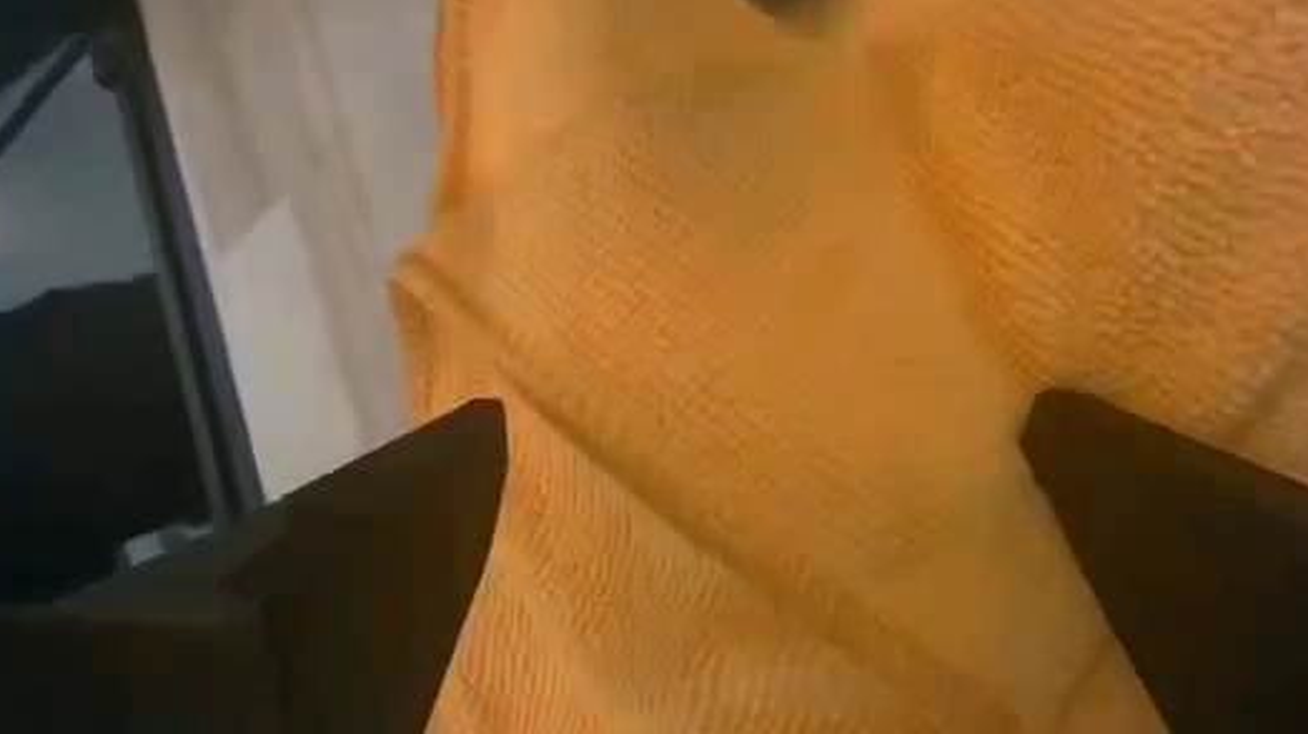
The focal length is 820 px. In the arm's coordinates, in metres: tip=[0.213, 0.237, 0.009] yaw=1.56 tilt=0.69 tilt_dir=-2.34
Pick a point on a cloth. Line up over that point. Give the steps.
Cloth: pixel (720, 534)
Going straight down, the gripper lands at: (790, 424)
Error right in the image ~ -0.011 m
Error up in the image ~ -0.016 m
Image right, in the arm's axes = (cos(yaw), sin(yaw)) = (cos(1.56), sin(1.56)) = (0.011, 1.000)
Image up, in the arm's axes = (-sin(yaw), cos(yaw)) = (-1.000, 0.011)
Move = error right * image right + error up * image up = -0.011 * (0.011, 1.000) + (-0.016) * (-1.000, 0.011) = (0.016, -0.011) m
Target = tip + move = (0.213, 0.237) + (0.016, -0.011) = (0.229, 0.226) m
Length of the move = sqrt(0.016**2 + (-0.011)**2) = 0.019 m
Lined up to begin with (within 0.02 m)? 0.019 < 0.02, so yes
